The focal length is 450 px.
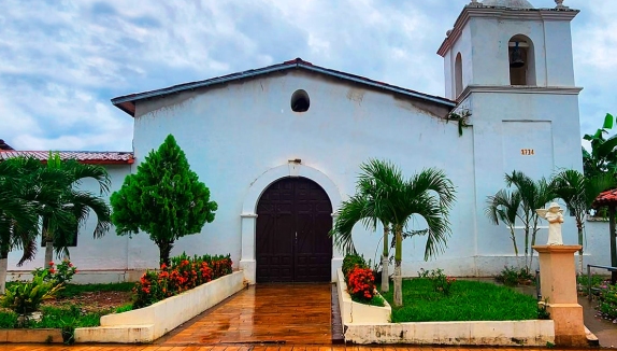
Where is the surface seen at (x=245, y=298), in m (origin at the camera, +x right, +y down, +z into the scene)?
(-1.38, 2.77, 9.91)

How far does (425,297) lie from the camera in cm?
813

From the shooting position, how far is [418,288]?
31.6 feet

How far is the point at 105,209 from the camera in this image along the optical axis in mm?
11207

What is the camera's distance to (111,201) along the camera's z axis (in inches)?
404

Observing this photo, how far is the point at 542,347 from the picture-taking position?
569cm

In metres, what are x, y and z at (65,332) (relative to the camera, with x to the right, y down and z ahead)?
(-3.34, 2.18, 6.31)

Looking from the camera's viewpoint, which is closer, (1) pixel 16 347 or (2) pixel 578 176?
(1) pixel 16 347

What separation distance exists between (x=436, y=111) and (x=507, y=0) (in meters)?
4.38

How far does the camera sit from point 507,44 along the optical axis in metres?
13.3

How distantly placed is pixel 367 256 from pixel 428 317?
660cm

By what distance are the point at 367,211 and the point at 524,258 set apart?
679 centimetres

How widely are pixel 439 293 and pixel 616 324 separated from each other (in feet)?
9.94

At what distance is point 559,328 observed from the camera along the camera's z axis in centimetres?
579

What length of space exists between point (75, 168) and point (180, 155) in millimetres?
2375

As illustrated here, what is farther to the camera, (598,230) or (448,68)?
(448,68)

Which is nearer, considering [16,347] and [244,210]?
[16,347]

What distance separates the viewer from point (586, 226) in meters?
12.4

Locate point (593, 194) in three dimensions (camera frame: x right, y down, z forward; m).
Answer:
(6.75, 0.45, 10.03)

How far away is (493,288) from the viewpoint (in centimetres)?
955

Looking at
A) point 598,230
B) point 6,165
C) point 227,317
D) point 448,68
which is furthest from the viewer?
point 448,68

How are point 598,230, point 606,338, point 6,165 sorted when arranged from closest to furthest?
point 606,338, point 6,165, point 598,230

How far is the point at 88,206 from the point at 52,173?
1668mm
